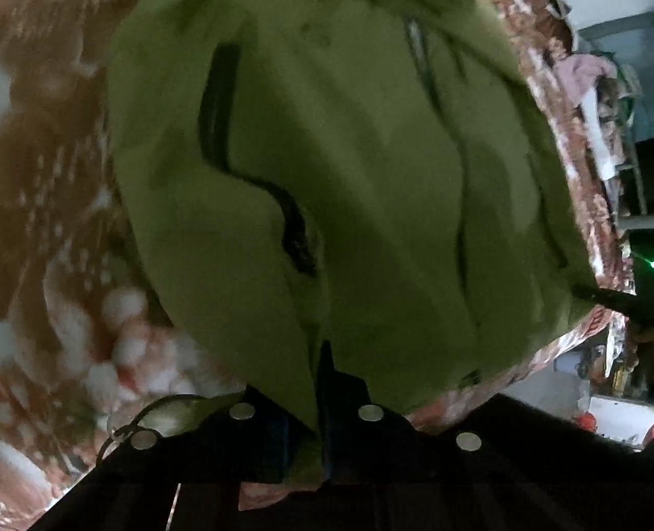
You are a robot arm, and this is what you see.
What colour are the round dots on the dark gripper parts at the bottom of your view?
The round dots are light grey.
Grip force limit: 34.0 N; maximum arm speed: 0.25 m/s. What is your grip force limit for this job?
My grip force limit is 34.0 N.
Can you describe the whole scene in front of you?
A green garment with dark zips is spread over a reddish-brown and white patterned fabric, with my dark gripper along the bottom of the view. On the right, beyond the edge of the fabric, there is a cluttered area with hanging cloth and assorted small items.
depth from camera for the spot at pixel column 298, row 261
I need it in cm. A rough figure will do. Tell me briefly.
About 20 cm.
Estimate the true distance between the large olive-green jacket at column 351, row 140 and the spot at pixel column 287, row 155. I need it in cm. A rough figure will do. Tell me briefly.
I get 6 cm.
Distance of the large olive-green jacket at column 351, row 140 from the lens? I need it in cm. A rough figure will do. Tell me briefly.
23 cm.
